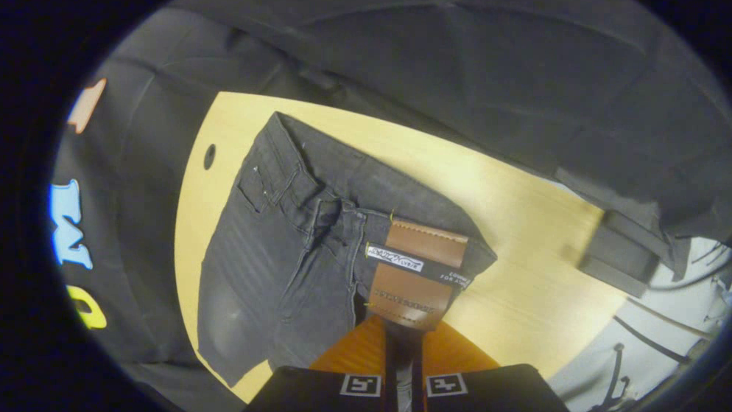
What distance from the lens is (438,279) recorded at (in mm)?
107

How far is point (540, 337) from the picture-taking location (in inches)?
5.70

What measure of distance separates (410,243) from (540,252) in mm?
136

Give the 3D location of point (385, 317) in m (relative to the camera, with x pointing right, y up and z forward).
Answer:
(0.009, -0.069, 0.117)

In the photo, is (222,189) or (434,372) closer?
(434,372)

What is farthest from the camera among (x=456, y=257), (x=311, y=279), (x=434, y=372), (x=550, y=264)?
(x=311, y=279)

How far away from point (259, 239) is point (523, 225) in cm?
30.1

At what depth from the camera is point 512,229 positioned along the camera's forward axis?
0.572 ft

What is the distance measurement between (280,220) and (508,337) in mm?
285

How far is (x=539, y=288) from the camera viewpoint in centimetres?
15.6

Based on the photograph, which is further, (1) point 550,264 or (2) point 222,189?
(2) point 222,189

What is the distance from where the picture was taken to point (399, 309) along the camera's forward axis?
114mm

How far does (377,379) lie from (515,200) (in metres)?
0.19

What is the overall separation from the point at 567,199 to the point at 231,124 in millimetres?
560

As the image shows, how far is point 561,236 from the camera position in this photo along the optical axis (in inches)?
5.95

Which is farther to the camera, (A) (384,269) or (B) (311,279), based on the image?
(B) (311,279)

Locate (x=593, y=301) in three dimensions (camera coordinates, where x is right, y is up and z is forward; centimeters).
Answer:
(20.5, -10.1, 12.3)

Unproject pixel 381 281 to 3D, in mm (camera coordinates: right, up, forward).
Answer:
(8, -46, 121)

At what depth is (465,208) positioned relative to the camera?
0.20 meters

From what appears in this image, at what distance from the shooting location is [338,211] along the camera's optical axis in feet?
0.77

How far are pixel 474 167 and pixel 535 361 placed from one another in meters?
0.24

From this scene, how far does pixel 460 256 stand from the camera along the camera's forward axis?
0.10 metres

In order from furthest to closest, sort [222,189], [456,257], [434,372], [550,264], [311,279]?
[222,189]
[311,279]
[550,264]
[456,257]
[434,372]
